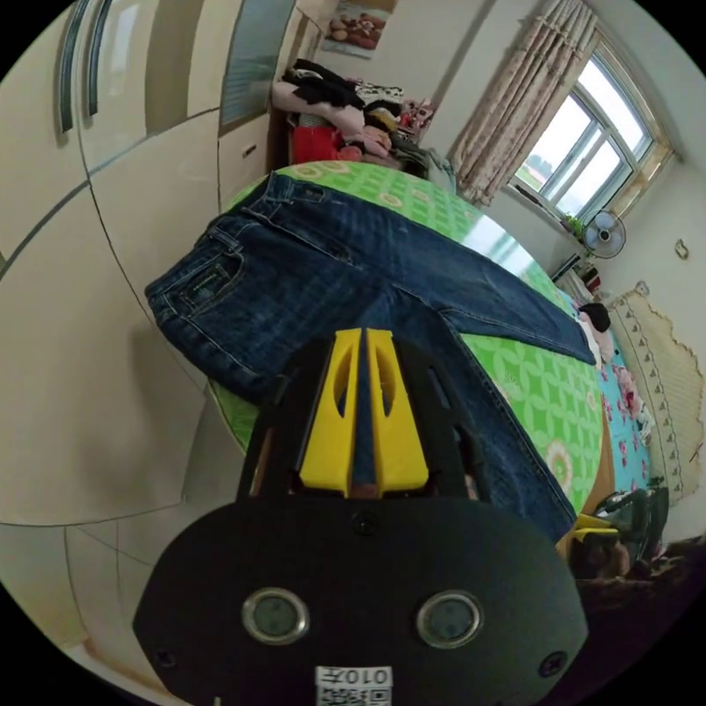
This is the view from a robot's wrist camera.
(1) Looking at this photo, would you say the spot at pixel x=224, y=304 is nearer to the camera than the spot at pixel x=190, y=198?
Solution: yes
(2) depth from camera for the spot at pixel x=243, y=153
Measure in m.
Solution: 0.650
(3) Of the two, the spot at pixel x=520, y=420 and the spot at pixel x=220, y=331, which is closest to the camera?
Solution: spot at pixel x=220, y=331
